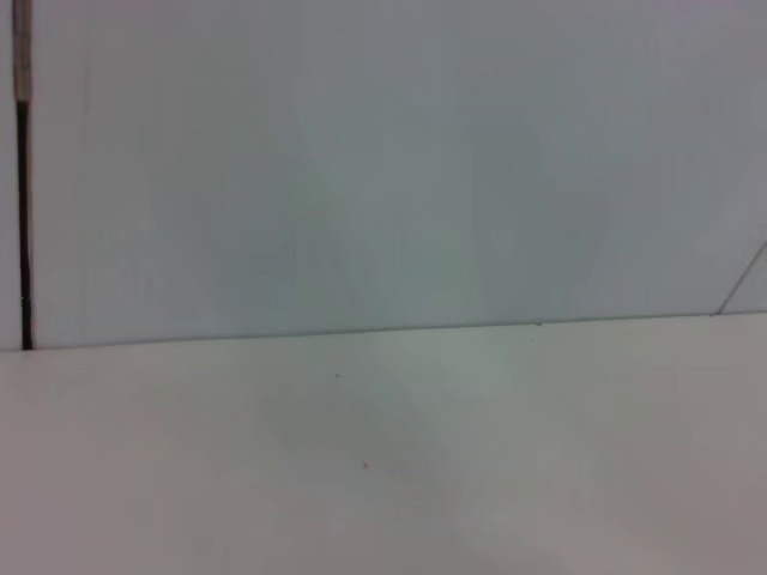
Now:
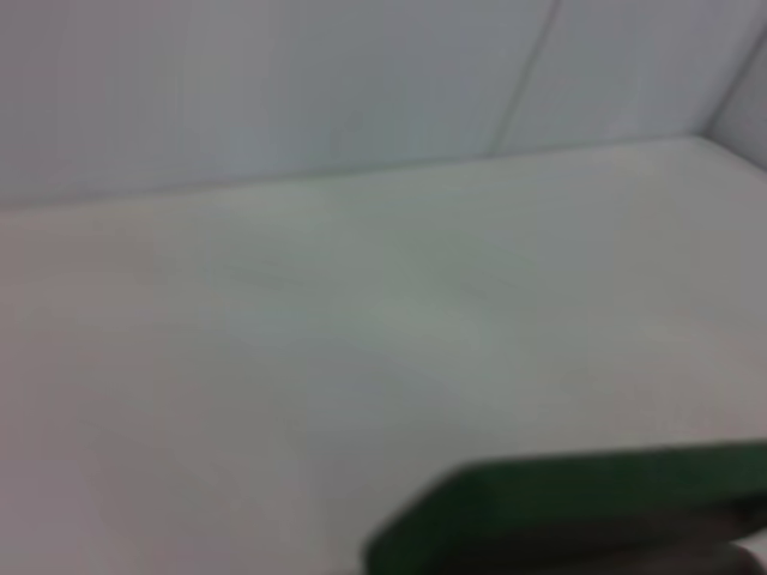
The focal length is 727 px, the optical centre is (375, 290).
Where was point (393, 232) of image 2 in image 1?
[580, 417]
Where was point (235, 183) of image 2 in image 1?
[405, 328]
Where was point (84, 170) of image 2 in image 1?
[239, 308]
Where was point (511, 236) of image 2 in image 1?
[742, 440]
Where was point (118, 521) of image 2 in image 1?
out of view
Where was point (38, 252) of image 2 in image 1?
[168, 399]
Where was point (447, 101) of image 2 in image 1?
[683, 255]
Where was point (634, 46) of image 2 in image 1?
out of view
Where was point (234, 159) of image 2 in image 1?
[406, 305]
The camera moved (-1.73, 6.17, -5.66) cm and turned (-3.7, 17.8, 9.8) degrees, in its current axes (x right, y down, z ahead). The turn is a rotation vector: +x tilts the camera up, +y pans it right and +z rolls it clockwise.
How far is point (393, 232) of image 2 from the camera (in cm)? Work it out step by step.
Match in image 1: (580, 417)
Lens distortion: small
Corrected for the turn = (580, 417) rotated by (3.7, -17.8, -9.8) degrees = (363, 349)
Parallax in y = 349 - 232 = 117 px
Pixels from centre = 349 - 290 = 59 px
Depth = (focal length * move down - pixels from centre * move ahead) / parallax = (727 * 6.17 - 59 * (-5.66)) / 117 = (4485.59 - (-333.94)) / 117 = 4819.53 / 117 = 41.2 cm
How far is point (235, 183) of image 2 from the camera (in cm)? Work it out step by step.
Match in image 1: (405, 328)
Lens distortion: small
Corrected for the turn = (405, 328) rotated by (3.7, -17.8, -9.8) degrees = (178, 295)
Parallax in y = 295 - 183 = 112 px
Pixels from centre = 295 - 290 = 5 px
Depth = (focal length * move down - pixels from centre * move ahead) / parallax = (727 * 6.17 - 5 * (-5.66)) / 112 = (4485.59 - (-28.3)) / 112 = 4513.89 / 112 = 40.3 cm
